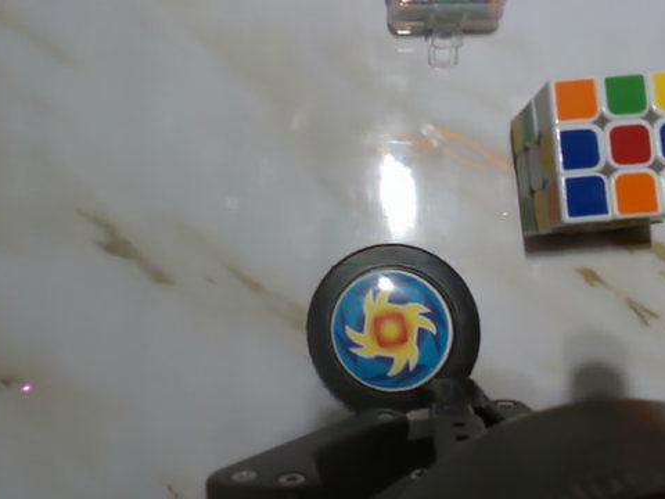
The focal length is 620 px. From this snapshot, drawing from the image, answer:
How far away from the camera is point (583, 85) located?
233 millimetres

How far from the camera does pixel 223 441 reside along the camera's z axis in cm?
28.9

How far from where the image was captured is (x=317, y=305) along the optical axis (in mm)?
262

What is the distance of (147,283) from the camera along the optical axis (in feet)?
0.972

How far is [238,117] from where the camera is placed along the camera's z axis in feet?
0.982

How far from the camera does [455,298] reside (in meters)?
0.259

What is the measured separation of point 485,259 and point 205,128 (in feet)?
0.477

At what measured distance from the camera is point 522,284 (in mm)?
285

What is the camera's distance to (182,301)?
295 millimetres

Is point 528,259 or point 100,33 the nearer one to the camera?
point 528,259

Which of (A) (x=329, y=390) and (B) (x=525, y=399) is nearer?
(A) (x=329, y=390)

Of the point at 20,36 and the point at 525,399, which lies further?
the point at 20,36

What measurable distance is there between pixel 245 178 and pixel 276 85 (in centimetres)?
4.7

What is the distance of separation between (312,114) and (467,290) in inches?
4.36

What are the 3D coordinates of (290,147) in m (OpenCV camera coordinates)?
(-0.020, -0.048, 0.296)

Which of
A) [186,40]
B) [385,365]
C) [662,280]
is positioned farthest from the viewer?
[186,40]

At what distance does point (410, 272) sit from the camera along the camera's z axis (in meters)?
0.260

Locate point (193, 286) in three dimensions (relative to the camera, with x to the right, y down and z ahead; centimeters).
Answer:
(-6.5, 1.7, 29.5)

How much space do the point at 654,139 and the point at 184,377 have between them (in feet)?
0.726

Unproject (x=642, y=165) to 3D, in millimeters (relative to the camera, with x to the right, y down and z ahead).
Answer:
(114, -31, 230)

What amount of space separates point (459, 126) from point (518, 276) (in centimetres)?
7.5

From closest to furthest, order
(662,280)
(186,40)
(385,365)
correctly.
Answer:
(385,365) → (662,280) → (186,40)

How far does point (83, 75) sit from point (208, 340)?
0.141 m
